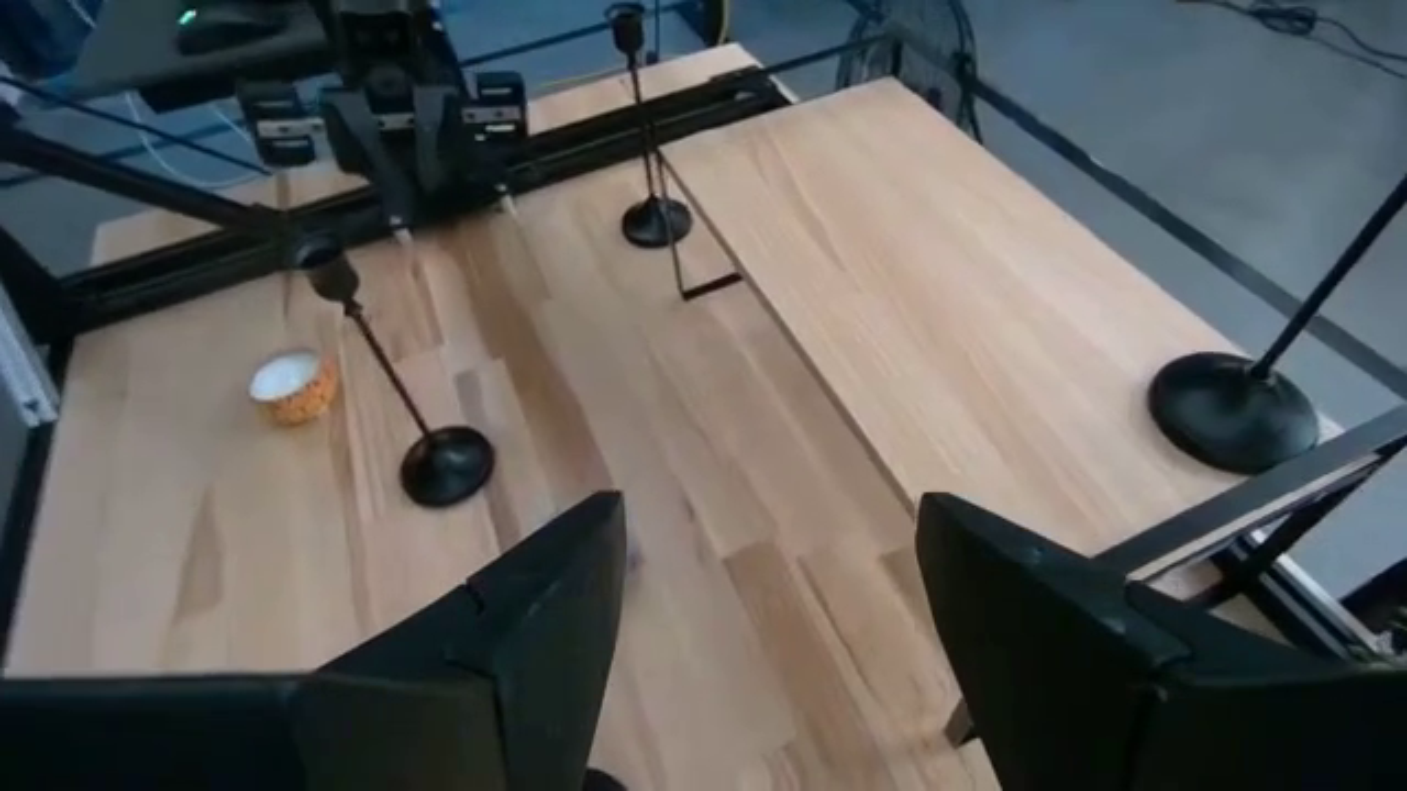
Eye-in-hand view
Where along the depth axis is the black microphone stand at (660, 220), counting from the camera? 27.5 inches.
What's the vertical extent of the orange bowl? 1.3 inches.
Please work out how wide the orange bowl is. 2.3 inches.
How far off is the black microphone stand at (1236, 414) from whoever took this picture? 12.7 inches.
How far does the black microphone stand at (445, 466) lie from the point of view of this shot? 20.5 inches.
